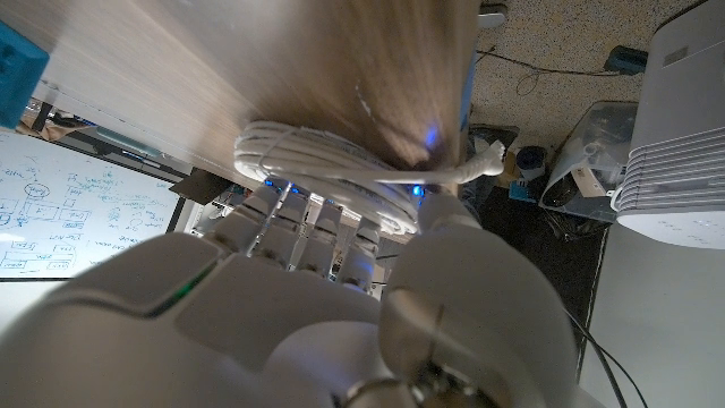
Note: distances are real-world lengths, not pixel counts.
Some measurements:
Distance from the point at (532,105) to the point at (581,277)?
1.10 m.
From where the camera is, is the point at (74,209) the more distant one compared to the point at (532,105)?
Yep.
please estimate depth for the point at (581,277)
1.60 m.
Depth estimate for the point at (578,229), please.
1.51 m.
What depth does the camera see the point at (598,290) at?
1.57 m.
Depth of the point at (108,203) from the viewer?
1.72 m.
Depth to the point at (100,236), please.
1.72 m.
